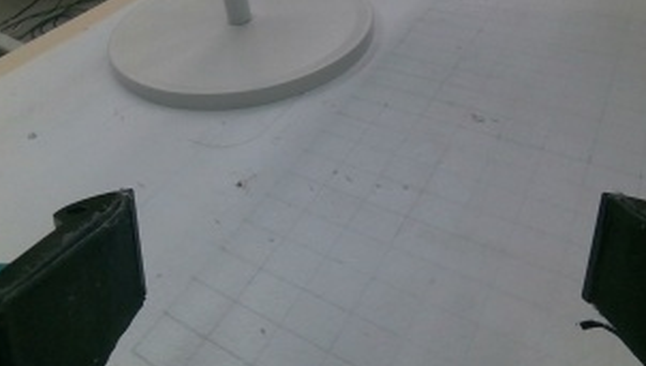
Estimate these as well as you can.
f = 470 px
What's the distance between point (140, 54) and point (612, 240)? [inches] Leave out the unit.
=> 13.3
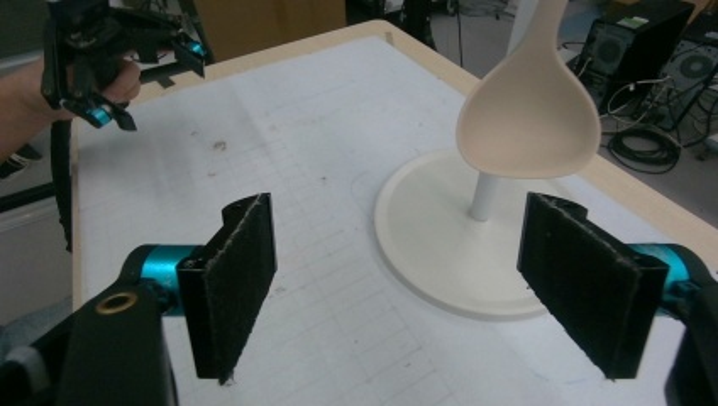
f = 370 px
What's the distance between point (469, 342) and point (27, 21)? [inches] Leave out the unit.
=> 120.3
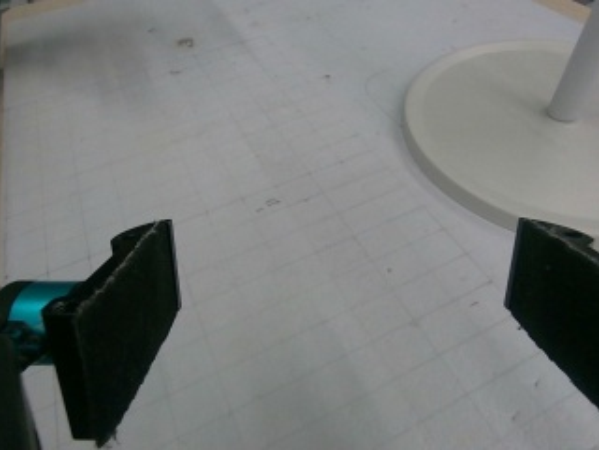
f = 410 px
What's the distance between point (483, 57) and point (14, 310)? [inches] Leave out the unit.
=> 13.9
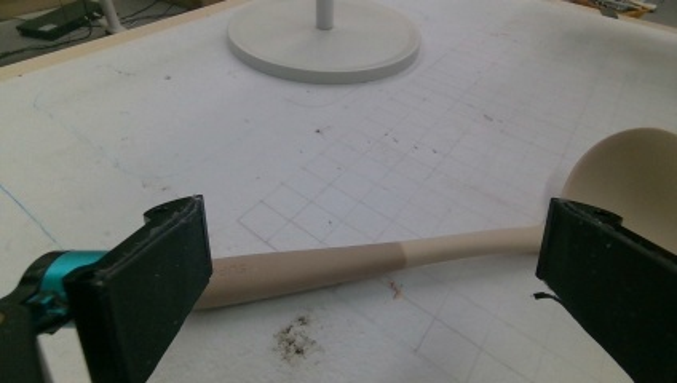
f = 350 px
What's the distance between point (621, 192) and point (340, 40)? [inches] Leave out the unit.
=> 10.9
